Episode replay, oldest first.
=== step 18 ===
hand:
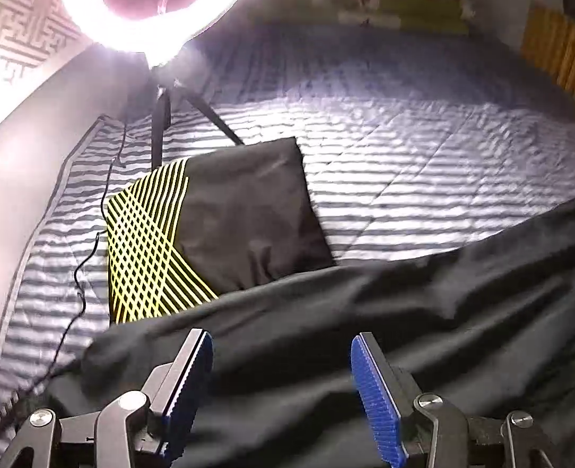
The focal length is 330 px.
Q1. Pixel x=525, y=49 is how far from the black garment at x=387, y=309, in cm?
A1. approximately 133.5 centimeters

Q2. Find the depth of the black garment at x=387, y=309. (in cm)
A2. approximately 31.2 centimeters

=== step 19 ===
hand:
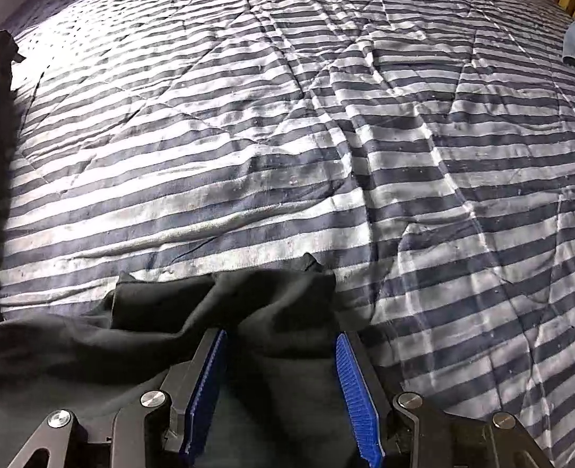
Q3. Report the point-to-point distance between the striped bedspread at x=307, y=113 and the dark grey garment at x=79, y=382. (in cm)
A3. approximately 22.8 centimeters

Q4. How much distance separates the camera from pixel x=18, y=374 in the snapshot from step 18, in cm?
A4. approximately 28.9 centimeters

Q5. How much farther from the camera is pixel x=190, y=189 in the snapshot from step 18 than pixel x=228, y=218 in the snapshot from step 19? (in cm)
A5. 18.0 centimeters

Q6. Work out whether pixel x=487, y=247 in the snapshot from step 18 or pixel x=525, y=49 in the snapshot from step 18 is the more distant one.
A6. pixel x=525, y=49 in the snapshot from step 18

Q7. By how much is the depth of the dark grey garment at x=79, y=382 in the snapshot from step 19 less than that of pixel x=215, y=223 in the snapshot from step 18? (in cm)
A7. 21.4 centimeters

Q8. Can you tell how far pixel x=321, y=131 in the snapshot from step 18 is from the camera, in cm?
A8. approximately 55.9 centimeters

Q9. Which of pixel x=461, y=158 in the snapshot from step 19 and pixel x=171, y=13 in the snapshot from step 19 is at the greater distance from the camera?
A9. pixel x=171, y=13 in the snapshot from step 19

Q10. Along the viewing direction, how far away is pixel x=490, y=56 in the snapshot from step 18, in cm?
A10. approximately 87.5 centimeters

